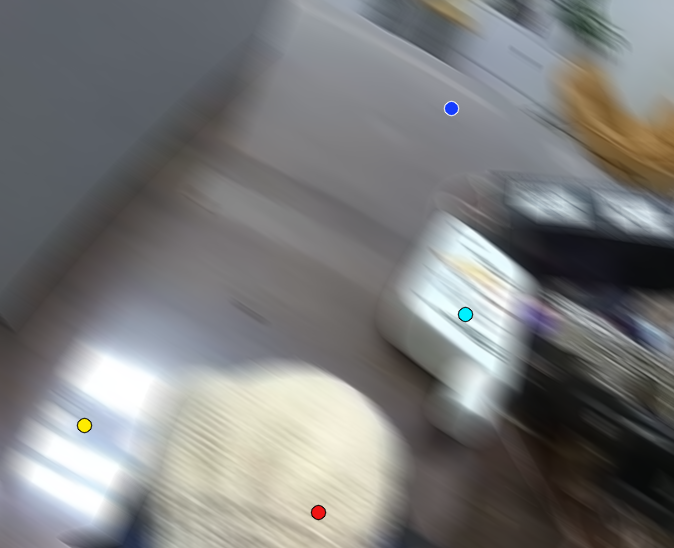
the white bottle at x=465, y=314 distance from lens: 20.5 cm.
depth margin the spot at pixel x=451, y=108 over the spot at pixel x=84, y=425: 33.4 cm.
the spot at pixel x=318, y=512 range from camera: 8.3 cm.
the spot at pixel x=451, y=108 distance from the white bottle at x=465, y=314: 31.6 cm.
